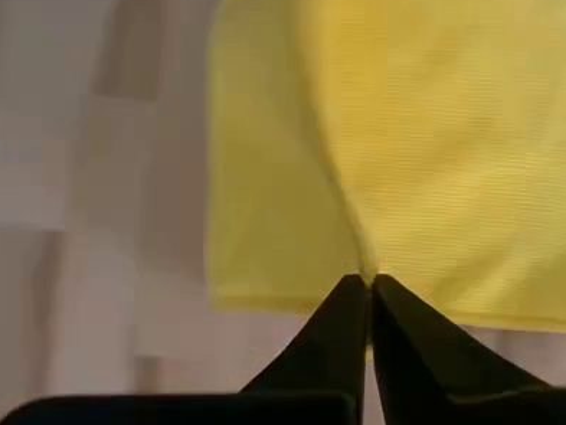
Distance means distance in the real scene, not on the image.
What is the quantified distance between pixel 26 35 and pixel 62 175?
7.2 cm

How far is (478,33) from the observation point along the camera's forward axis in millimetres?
210

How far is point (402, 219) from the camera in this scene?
0.210 meters

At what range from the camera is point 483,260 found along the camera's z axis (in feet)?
0.688

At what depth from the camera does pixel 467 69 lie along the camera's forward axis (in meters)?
0.210

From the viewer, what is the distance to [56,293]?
24.6 cm

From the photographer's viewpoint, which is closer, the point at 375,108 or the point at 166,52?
the point at 375,108

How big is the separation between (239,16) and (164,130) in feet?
0.215

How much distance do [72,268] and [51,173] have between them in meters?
0.049

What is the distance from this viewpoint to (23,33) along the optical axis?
0.804 feet

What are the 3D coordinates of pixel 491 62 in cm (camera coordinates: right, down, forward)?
(9.7, -7.0, 20.9)

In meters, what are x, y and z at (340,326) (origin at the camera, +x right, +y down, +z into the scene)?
(0.010, 0.019, 0.077)

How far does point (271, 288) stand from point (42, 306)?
128 millimetres

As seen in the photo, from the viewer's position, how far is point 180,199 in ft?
0.779

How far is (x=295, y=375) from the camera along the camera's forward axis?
0.062 meters

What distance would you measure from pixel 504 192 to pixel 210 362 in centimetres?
16.5

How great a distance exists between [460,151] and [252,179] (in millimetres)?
96

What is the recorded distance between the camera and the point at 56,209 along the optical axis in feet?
0.805

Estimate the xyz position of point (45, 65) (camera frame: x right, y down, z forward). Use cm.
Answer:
(-11.8, -7.3, 24.4)

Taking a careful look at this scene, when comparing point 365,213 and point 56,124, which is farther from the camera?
point 56,124

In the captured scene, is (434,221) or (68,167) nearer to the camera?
(434,221)
